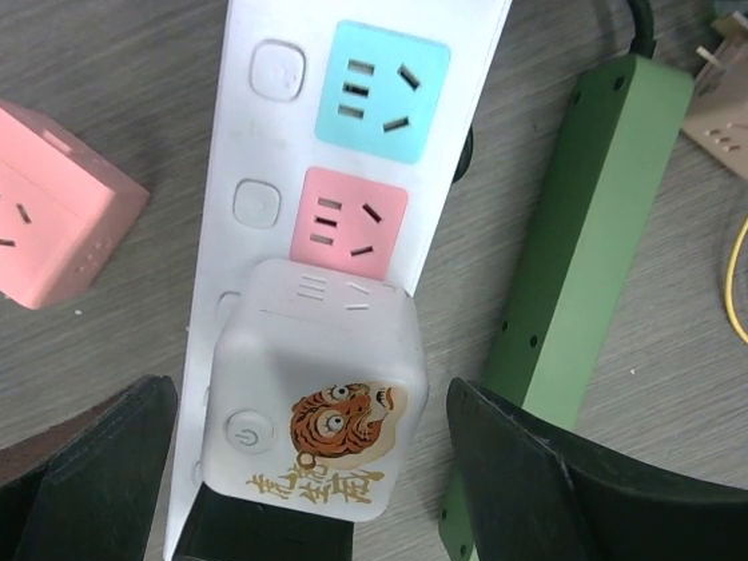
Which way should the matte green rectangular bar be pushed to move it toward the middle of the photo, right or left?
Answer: Left
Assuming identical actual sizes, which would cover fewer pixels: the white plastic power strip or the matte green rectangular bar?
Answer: The matte green rectangular bar
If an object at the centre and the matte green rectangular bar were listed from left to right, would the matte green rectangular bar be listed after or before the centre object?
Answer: After
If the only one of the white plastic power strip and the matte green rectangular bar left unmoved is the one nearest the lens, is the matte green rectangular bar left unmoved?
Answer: No
